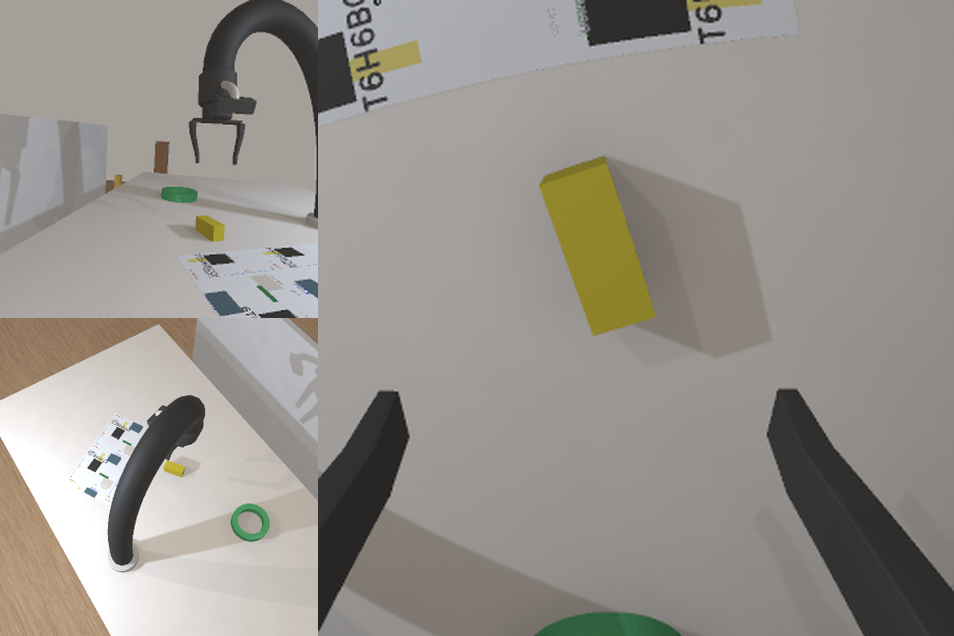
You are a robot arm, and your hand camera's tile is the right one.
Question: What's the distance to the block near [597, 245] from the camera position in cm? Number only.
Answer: 20.8

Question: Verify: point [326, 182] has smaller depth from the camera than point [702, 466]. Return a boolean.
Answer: True

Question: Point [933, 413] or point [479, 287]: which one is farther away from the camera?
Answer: point [933, 413]

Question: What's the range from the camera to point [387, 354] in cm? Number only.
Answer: 24.9

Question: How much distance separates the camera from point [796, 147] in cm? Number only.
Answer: 23.0

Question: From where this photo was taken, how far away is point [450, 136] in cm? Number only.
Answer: 21.7

